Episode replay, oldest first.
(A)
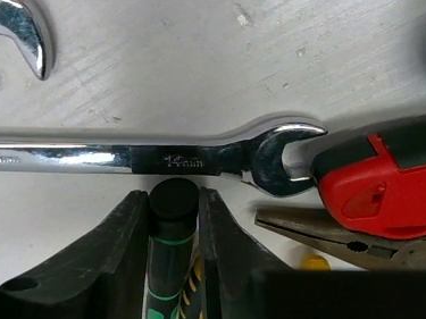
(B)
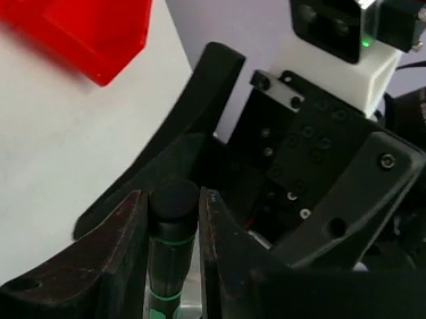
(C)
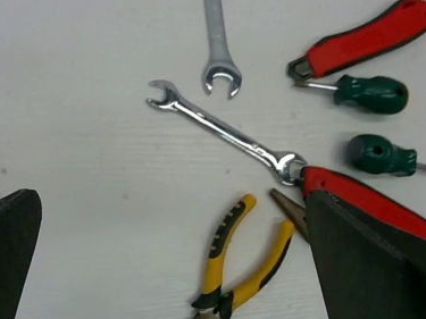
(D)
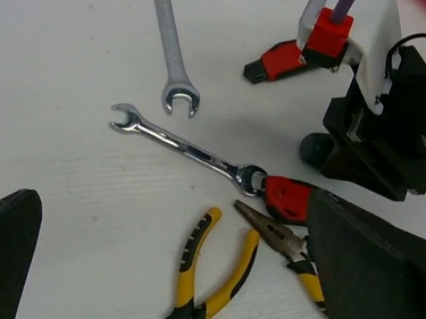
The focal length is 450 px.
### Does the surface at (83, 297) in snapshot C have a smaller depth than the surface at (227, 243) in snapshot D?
Yes.

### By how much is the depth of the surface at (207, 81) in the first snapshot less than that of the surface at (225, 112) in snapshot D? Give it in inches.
10.6 inches.

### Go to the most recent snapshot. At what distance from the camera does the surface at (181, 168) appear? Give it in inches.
14.7 inches.

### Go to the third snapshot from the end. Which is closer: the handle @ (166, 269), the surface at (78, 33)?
The handle @ (166, 269).

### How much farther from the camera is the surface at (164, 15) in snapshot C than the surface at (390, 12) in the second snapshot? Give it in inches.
7.2 inches.

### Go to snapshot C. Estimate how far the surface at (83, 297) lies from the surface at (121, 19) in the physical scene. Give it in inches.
8.7 inches.

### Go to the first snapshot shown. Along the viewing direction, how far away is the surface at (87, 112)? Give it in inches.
5.2 inches.

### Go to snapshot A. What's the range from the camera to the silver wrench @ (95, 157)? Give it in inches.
5.5 inches.

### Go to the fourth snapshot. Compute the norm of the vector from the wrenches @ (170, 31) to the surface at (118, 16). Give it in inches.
1.9 inches.

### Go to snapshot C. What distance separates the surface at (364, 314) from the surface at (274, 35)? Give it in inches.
12.7 inches.

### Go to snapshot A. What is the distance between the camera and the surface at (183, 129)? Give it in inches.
5.4 inches.

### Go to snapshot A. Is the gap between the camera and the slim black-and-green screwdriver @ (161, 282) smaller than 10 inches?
Yes.

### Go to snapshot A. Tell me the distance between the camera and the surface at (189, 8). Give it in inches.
4.5 inches.

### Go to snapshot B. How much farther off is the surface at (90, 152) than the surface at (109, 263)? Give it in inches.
15.9 inches.

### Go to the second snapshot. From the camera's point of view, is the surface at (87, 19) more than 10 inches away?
Yes.

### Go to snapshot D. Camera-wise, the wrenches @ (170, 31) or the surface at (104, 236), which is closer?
The surface at (104, 236).

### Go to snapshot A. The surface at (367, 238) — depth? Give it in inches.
6.1 inches.

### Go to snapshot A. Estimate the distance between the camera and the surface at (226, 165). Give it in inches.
5.6 inches.

